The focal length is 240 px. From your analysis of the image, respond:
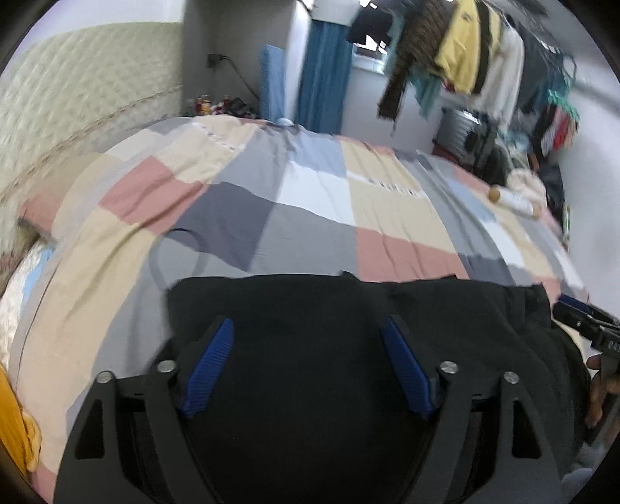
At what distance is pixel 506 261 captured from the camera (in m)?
0.432

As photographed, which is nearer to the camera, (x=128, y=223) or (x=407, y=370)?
(x=407, y=370)

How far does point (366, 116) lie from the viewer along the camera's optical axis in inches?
73.49

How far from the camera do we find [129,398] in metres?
0.051

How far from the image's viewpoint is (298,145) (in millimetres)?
655

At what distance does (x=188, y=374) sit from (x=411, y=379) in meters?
0.079

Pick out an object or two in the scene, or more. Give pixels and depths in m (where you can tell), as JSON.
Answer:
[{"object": "large black garment", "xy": [310, 310]}, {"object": "padded headboard", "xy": [78, 97]}, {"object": "rack", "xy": [548, 48]}, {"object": "patchwork quilt", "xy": [310, 217], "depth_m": 0.453}, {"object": "white roll", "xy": [512, 200]}]

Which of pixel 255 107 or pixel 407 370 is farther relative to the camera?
pixel 255 107

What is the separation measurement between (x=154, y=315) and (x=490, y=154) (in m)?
2.260

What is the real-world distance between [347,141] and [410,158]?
9.43 inches

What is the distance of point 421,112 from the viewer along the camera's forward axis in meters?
1.352

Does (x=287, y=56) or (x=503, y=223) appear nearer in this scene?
(x=503, y=223)

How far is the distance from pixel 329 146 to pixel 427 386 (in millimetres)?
741

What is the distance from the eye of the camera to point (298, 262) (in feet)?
1.221

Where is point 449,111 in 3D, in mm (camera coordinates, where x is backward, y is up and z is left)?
(-1576, 1301, -1299)

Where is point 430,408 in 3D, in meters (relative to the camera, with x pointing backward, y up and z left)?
(-0.053, -0.046, -0.037)

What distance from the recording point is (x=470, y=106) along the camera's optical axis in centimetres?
107.1

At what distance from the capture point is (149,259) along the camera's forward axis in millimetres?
300
